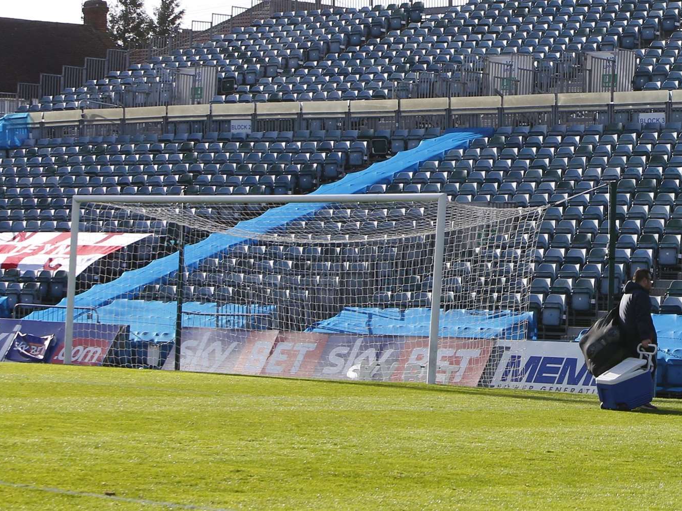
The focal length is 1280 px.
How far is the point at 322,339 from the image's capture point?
60.3 ft

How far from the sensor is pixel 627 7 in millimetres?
36956

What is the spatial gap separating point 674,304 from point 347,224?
18.1ft

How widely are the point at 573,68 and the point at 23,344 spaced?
1743 cm

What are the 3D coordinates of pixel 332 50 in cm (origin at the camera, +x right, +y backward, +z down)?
(-28, -3988, -639)

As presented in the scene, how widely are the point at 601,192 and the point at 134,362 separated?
390 inches

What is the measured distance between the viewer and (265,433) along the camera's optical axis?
958cm

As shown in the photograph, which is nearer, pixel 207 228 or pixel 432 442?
pixel 432 442

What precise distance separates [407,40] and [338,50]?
7.71 feet

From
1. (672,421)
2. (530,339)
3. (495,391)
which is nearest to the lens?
(672,421)

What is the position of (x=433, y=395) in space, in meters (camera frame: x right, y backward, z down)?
(1.04, -14.38, 1.57)

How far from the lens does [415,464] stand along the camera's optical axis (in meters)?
8.27

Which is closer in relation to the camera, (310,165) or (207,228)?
(207,228)

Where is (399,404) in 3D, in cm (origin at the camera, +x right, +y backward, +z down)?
(59, -1280, 149)

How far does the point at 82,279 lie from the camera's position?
989 inches

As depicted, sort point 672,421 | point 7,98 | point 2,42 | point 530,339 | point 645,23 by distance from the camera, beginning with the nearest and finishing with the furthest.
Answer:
point 672,421
point 530,339
point 645,23
point 7,98
point 2,42

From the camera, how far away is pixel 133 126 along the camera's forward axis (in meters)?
35.5

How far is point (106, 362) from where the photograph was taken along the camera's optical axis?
64.5 feet

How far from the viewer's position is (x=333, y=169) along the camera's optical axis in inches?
1167

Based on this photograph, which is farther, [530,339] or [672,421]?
[530,339]

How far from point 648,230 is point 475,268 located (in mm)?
4152

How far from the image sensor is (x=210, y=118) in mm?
34311

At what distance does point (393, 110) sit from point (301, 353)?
558 inches
